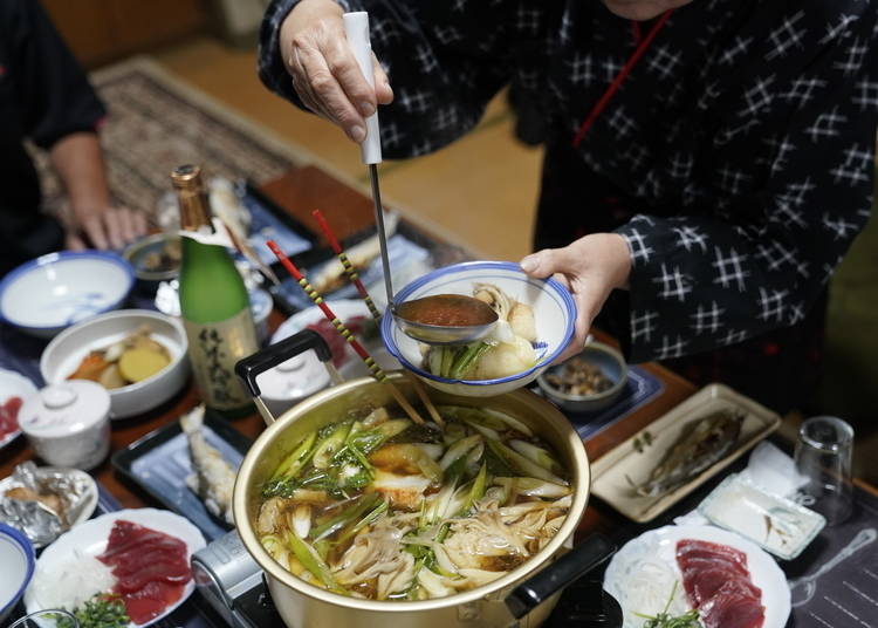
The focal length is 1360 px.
Compute the real length of the sake bottle at 211,301. Measure in metres. -> 0.256
How much is the width of the sake bottle at 211,301? Measure in metres. -> 0.069
What's the span of the white ceramic bowl at 515,287 along its longest direction? Measure in metres. -> 0.166
